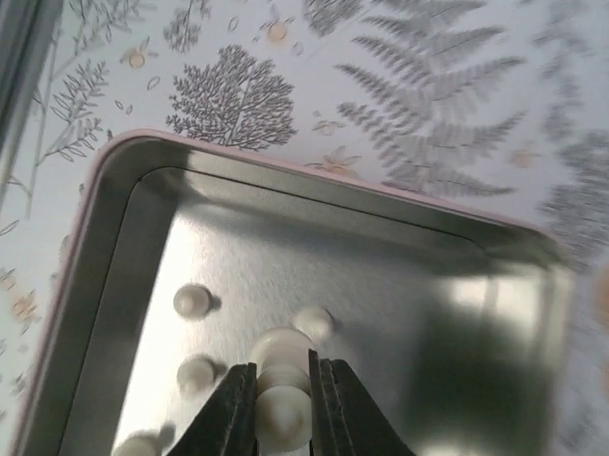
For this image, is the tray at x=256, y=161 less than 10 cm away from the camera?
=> no
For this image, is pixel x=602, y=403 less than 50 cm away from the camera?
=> yes
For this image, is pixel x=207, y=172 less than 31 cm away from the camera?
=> yes
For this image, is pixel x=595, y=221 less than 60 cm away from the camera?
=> yes
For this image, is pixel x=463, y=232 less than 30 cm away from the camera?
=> yes
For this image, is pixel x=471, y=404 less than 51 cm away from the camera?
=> yes
